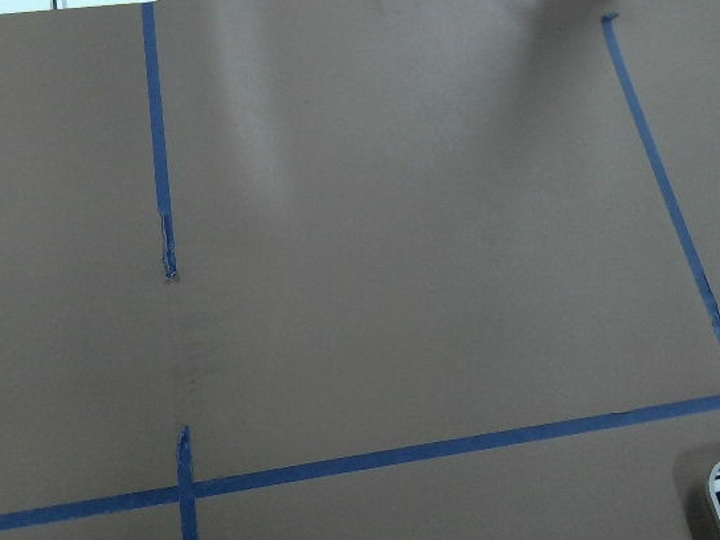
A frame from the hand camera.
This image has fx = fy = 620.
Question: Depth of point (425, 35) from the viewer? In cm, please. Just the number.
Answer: 54.1

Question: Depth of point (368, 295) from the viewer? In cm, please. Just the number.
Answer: 45.4

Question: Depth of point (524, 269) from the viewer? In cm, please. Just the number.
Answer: 47.3

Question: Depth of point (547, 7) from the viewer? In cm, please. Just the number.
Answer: 56.3

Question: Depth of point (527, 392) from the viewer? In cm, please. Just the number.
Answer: 44.1

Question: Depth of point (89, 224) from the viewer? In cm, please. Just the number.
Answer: 45.1

